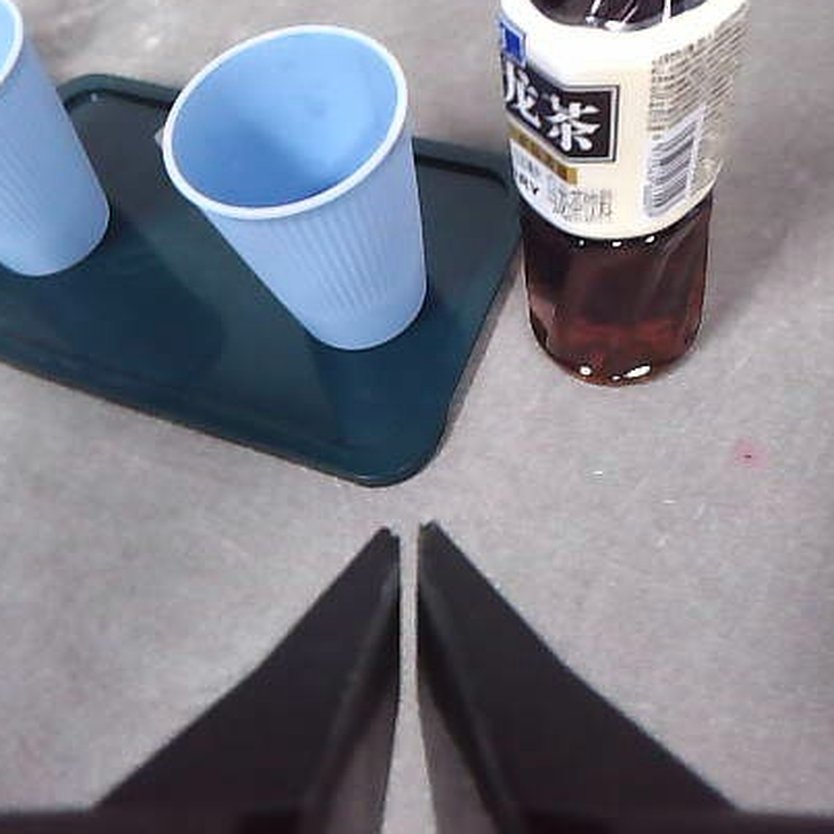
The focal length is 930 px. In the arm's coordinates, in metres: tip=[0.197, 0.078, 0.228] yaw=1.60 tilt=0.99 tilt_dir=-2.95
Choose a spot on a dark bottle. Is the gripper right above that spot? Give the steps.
Dark bottle: at (621, 108)
Spot straight below the gripper: (557, 801)
Offset right in the picture ≈ 0.041 m
Offset up in the picture ≈ 0.131 m
Picture right, in the arm's axes = (cos(yaw), sin(yaw)) = (cos(1.60), sin(1.60)) = (-0.029, 1.000)
Picture up, in the arm's axes = (-sin(yaw), cos(yaw)) = (-1.000, -0.029)
Move = offset right × picture right + offset up × picture up = 0.041 × (-0.029, 1.000) + 0.131 × (-1.000, -0.029) = (-0.132, 0.037) m
Target = tip + move = (0.197, 0.078) + (-0.132, 0.037) = (0.065, 0.115) m
Length of the move = √((-0.132)² + 0.037²) = 0.137 m
Lined up (within 0.02 m)? 0.137 ≥ 0.02, so no
